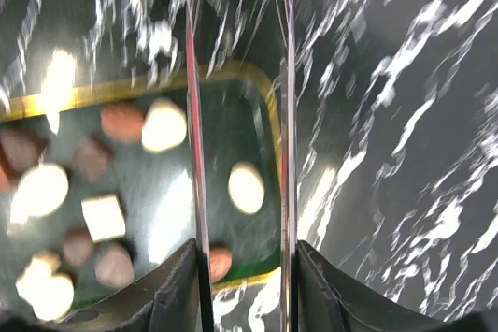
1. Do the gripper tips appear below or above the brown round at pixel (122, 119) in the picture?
The gripper tips appear below the brown round at pixel (122, 119) in the picture.
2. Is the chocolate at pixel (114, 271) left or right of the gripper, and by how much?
It's 11.2cm to the left.
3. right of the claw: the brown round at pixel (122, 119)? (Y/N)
N
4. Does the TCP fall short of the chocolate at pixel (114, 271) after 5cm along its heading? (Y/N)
Y
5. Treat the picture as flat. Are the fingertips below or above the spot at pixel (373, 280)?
In the picture, the fingertips are above the spot at pixel (373, 280).
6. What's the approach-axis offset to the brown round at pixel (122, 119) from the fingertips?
The brown round at pixel (122, 119) is 14.3cm ahead.
